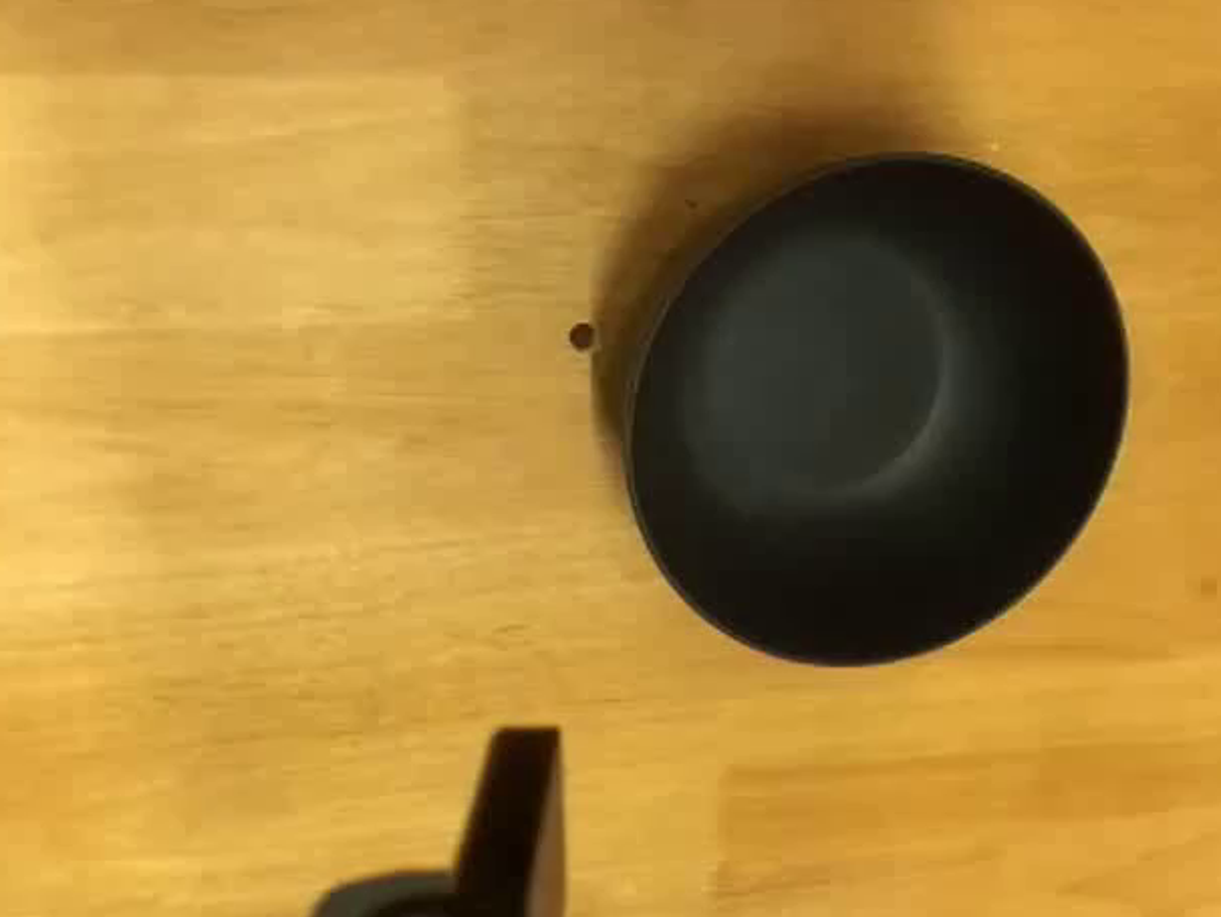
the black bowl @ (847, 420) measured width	17.4 centimeters
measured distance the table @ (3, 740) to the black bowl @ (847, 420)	32.6 centimeters
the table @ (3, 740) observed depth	53.0 centimeters
